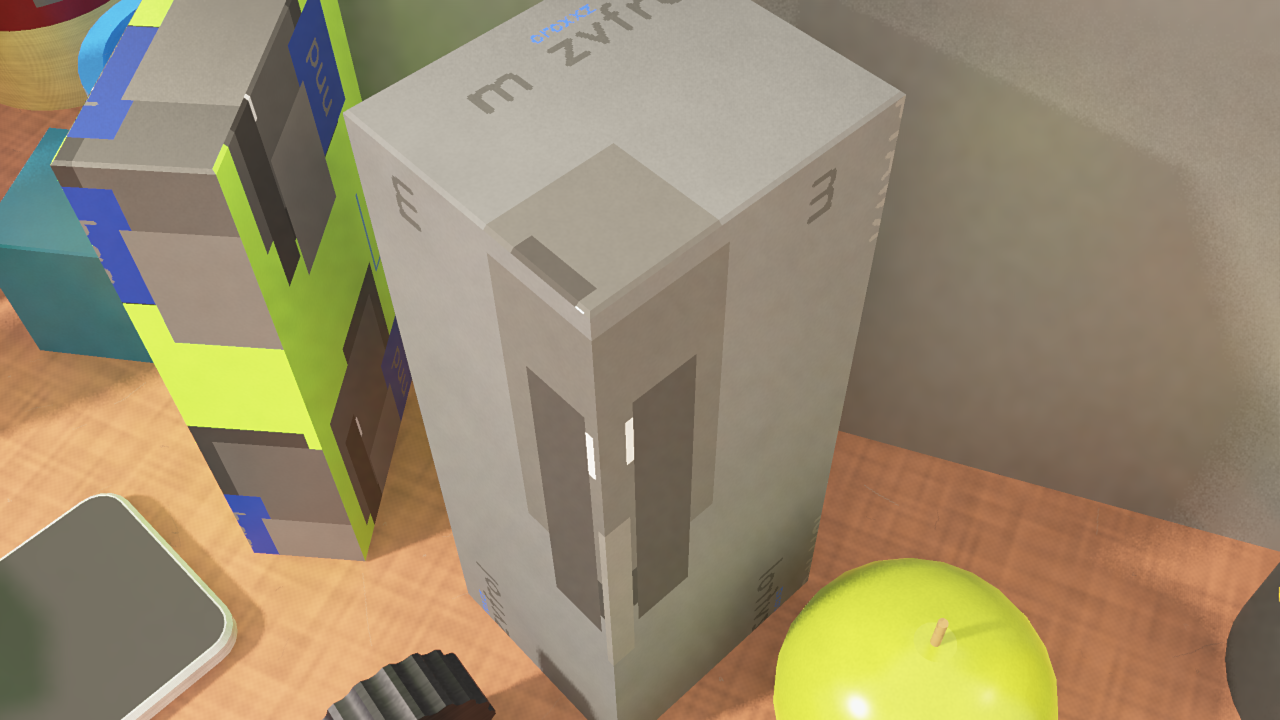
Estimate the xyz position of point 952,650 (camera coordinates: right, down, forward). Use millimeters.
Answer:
(74, 69, 292)

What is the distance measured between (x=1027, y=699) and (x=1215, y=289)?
11.4 cm

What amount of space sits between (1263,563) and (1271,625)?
0.177ft

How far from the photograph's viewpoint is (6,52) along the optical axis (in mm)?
492

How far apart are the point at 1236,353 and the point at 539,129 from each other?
20.8 centimetres

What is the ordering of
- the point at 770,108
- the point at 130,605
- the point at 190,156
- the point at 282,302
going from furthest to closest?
the point at 130,605
the point at 282,302
the point at 190,156
the point at 770,108

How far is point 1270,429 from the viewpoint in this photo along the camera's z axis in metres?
0.343

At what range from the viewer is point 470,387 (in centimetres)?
26.0

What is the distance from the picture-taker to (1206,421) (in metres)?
0.349

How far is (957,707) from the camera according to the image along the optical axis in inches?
11.26

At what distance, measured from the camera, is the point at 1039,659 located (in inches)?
11.88

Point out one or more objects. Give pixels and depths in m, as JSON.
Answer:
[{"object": "box", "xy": [630, 318], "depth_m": 0.204}]

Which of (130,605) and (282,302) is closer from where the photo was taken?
(282,302)

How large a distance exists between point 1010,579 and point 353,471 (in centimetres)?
20.1

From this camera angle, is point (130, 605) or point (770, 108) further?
point (130, 605)

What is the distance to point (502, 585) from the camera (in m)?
0.337

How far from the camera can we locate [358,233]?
1.158ft

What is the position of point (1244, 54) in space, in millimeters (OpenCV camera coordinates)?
(128, -65, 261)
